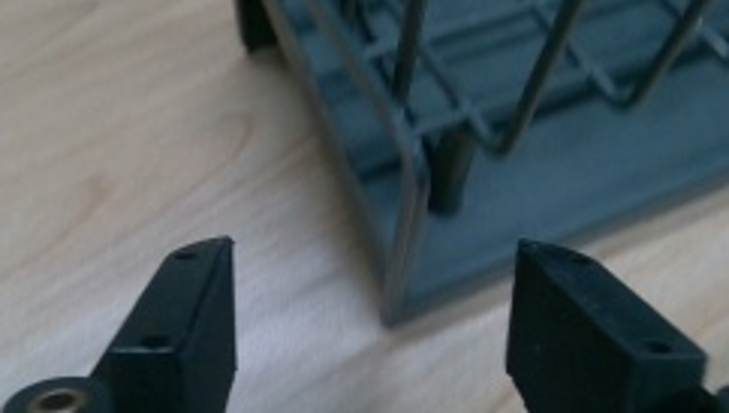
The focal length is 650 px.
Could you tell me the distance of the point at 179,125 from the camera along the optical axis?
0.175 metres

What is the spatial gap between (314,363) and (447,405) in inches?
1.19

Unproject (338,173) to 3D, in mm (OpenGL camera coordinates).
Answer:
(-7, 8, -169)

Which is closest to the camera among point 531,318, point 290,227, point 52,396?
point 52,396

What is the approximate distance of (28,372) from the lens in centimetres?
13.5

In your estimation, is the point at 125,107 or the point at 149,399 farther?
the point at 125,107

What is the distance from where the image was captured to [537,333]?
9.2cm

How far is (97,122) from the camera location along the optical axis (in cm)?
17.2

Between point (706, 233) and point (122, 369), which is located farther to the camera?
point (706, 233)

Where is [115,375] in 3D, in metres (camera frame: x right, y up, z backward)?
(-0.028, -0.019, -0.069)

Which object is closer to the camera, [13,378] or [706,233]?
[13,378]

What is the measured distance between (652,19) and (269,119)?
11.6 cm

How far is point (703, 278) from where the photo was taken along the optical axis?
16.4cm

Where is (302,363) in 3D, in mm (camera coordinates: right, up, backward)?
(-14, -35, -143)

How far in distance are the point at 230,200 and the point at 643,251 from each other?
0.339 feet

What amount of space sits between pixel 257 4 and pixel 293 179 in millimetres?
53

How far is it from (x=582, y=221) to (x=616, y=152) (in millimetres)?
24

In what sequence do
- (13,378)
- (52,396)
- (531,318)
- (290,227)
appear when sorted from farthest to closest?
1. (290,227)
2. (13,378)
3. (531,318)
4. (52,396)

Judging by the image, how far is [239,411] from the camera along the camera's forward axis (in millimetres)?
136

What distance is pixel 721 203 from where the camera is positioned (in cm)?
17.6

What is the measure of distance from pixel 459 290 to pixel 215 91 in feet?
0.284

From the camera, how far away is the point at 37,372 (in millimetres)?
135

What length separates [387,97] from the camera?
0.398 ft
